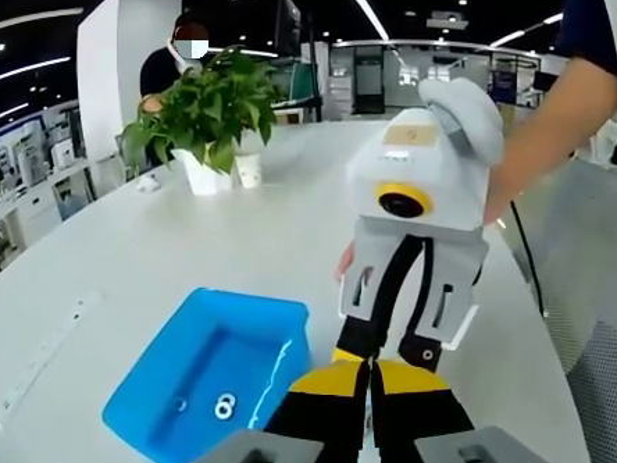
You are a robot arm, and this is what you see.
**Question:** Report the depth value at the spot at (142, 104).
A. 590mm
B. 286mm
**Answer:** A

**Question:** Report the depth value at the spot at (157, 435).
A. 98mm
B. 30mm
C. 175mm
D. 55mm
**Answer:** C

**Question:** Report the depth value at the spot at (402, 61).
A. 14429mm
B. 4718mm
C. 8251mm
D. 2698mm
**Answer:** B

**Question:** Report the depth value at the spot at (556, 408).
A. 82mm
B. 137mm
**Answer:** B

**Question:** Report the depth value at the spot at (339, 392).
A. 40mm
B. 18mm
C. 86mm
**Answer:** C

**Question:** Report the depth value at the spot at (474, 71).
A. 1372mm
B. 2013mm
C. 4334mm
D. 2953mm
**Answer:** C

